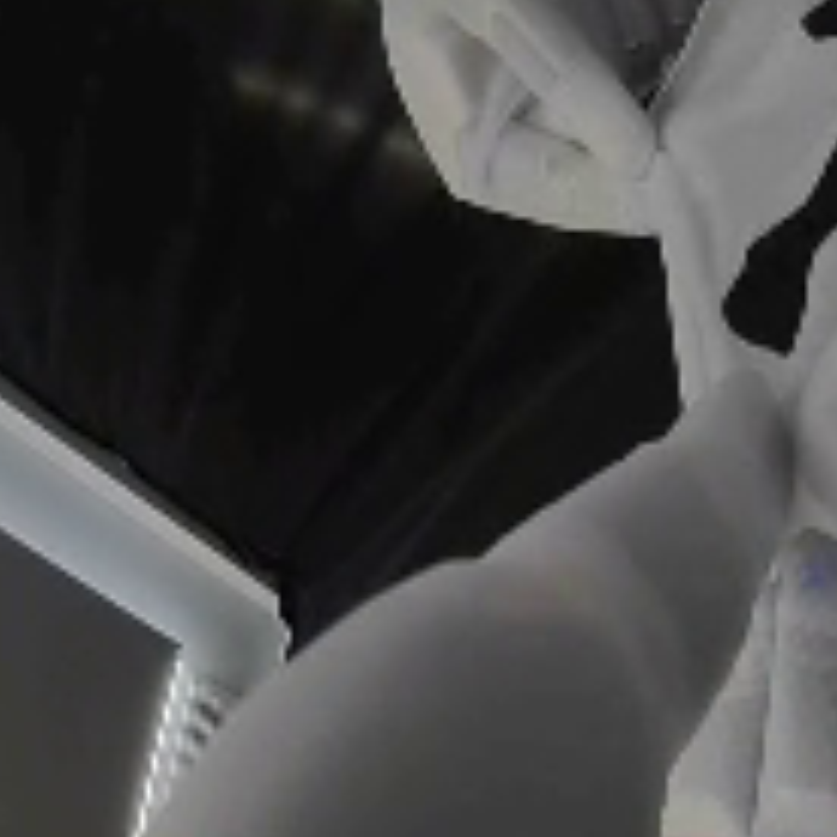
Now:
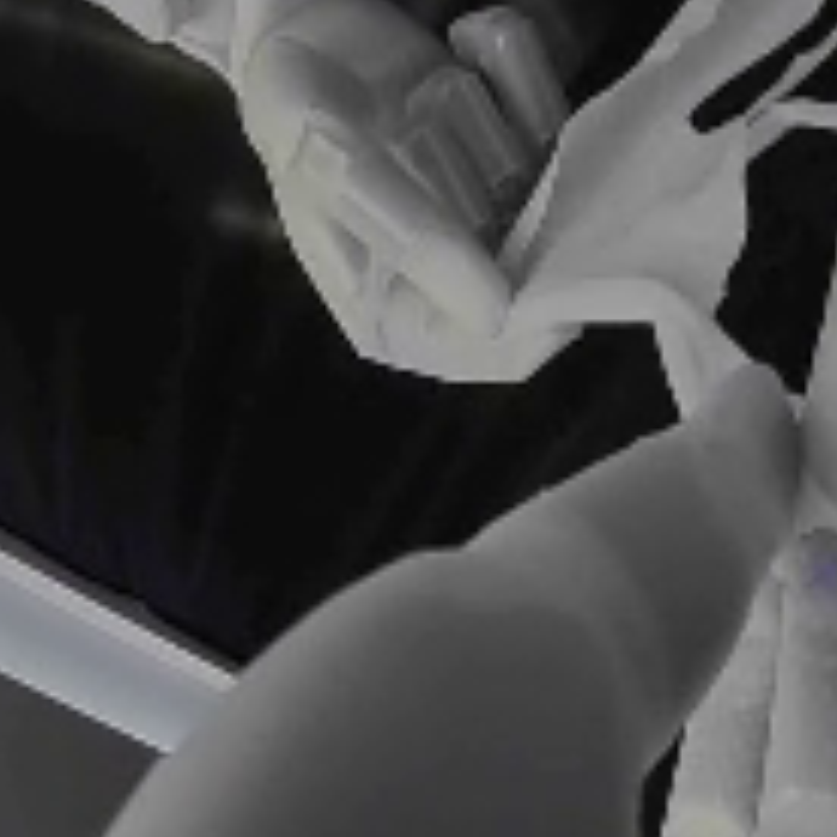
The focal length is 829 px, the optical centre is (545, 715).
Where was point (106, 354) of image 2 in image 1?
[111, 199]
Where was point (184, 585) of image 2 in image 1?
[169, 446]
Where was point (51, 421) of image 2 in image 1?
[48, 261]
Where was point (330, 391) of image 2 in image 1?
[345, 266]
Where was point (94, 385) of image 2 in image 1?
[96, 229]
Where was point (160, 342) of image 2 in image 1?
[169, 194]
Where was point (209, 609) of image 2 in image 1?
[192, 474]
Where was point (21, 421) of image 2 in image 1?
[17, 257]
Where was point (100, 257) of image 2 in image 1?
[116, 98]
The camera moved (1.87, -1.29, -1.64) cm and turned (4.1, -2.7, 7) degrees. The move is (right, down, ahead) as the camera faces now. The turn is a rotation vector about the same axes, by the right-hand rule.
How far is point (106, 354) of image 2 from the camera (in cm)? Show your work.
In image 1: (111, 199)
Lens distortion: too large to triangulate
Depth ≈ 120.0 cm
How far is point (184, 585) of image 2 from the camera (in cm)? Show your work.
In image 1: (169, 446)
Lens distortion: too large to triangulate
Depth ≈ 150.6 cm
